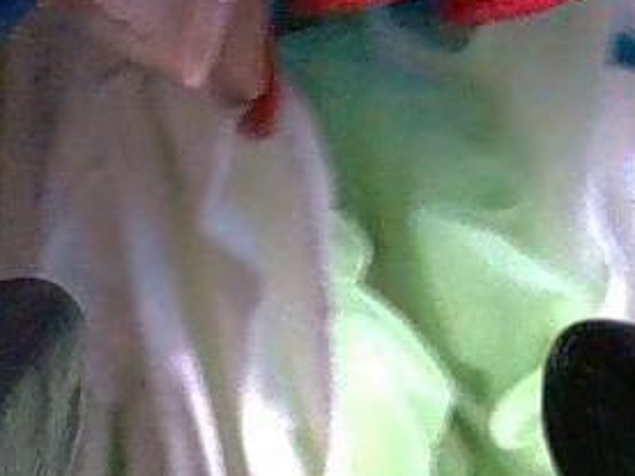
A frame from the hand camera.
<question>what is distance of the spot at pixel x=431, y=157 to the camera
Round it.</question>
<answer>The camera is 34 centimeters from the spot at pixel x=431, y=157.</answer>
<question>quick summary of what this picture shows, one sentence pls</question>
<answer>A blurry close-up of crumpled pale and light green material, with bits of red and blue along the top and a dark rounded gripper tip at each side.</answer>
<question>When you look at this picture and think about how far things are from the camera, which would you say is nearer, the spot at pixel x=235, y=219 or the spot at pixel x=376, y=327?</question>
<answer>The spot at pixel x=235, y=219 is the nearer one.</answer>
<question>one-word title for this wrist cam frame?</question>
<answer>Fabric</answer>
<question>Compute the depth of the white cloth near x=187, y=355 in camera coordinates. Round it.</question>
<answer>The depth is 25 centimeters.</answer>
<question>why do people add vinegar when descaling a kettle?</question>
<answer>Its acid dissolves limescale</answer>
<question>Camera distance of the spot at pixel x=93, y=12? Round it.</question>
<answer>Depth: 19 centimeters.</answer>
